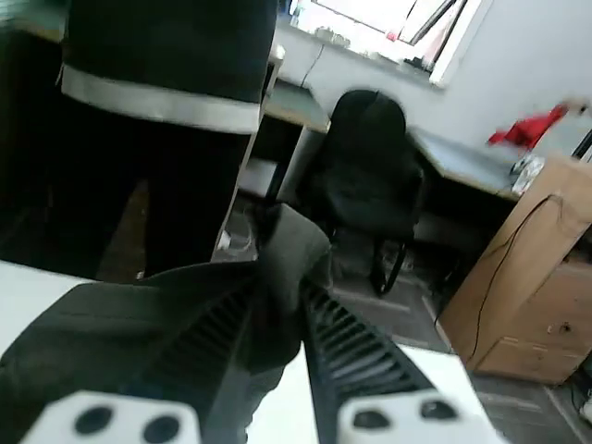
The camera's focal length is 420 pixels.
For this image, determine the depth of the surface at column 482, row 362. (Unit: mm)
1719
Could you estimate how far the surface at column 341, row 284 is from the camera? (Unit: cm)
192.6
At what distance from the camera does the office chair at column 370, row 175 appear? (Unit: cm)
183.2
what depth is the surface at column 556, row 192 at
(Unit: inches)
61.4
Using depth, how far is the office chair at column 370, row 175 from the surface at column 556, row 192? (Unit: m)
0.710
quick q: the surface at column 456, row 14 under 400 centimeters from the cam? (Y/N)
Y
